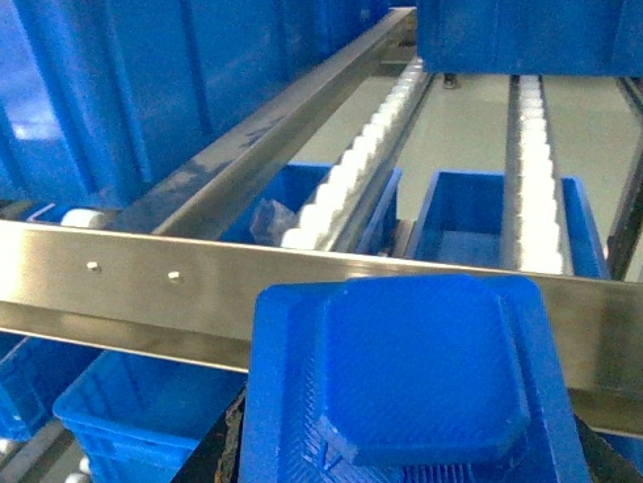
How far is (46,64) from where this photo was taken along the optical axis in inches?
13.88

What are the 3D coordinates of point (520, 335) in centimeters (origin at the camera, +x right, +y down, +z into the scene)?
(2.8, 1.3, 7.2)

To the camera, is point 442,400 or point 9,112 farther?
point 9,112

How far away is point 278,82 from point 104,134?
0.955ft

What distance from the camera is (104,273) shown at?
33.3 centimetres

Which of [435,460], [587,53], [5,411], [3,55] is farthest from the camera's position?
[5,411]

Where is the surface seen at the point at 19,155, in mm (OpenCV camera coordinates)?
(-217, -61, 397)

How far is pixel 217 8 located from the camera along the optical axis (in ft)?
1.57

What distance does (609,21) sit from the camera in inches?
23.44

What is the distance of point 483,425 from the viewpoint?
2.41 inches

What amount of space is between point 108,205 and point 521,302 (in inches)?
14.43

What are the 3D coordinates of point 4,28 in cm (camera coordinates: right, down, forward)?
(-19.4, -13.0, 34.5)

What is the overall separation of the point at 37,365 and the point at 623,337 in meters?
0.92

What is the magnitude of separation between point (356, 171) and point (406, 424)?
0.39 metres

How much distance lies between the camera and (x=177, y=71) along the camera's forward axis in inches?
17.24

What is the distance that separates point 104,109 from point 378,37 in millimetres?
555

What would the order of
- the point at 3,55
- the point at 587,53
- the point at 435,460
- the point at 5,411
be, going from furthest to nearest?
the point at 5,411 → the point at 587,53 → the point at 3,55 → the point at 435,460

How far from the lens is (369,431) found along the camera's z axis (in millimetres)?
61

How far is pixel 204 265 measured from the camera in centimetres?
30.6

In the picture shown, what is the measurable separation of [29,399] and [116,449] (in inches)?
10.36

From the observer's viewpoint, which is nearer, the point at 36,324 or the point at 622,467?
the point at 622,467

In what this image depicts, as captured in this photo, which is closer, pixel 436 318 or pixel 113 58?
pixel 436 318

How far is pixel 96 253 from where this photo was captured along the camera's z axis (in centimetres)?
32.9
